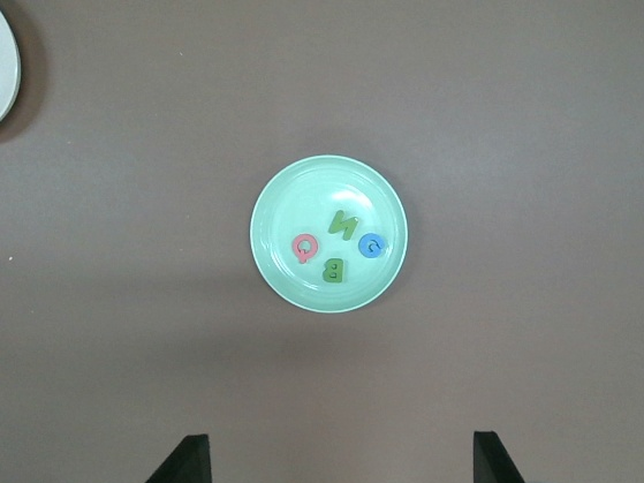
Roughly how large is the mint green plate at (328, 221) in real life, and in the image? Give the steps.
Real size ≈ 19.8 cm
Edges: (250, 234), (407, 234)
Size in the image = 407 - 250 = 157 px
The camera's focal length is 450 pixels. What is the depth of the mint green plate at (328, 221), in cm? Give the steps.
Distance = focal length × real size / size in the image = 450 × 19.8 / 157 = 56.8 cm
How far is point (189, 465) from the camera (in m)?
0.132
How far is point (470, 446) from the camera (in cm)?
63.2
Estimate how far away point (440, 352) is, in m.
0.610
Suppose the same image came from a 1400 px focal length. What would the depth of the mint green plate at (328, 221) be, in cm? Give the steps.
Distance = focal length × real size / size in the image = 1400 × 19.8 / 157 = 176.6 cm
